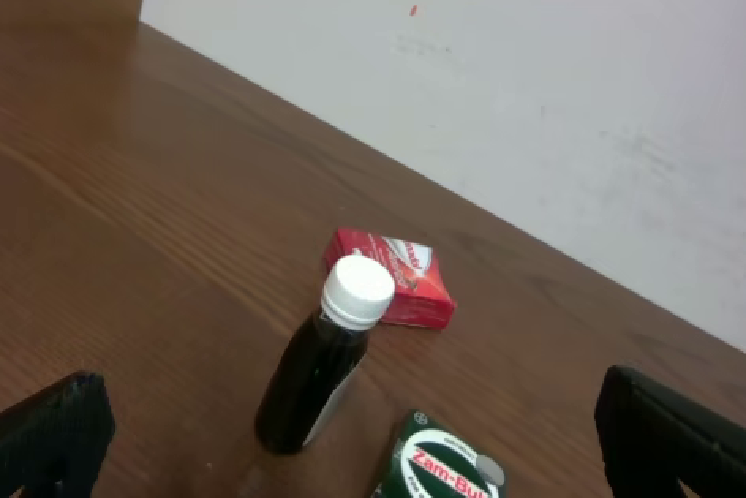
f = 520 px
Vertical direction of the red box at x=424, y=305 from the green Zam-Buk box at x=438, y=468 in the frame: up
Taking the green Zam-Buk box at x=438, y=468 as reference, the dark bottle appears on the left side in the photo.
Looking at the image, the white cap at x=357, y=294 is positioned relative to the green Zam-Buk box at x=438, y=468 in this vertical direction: up.
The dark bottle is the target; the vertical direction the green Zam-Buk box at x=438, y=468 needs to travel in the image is up.
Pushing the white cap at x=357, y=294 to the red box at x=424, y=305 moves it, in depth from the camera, farther
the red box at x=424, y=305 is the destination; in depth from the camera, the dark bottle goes farther
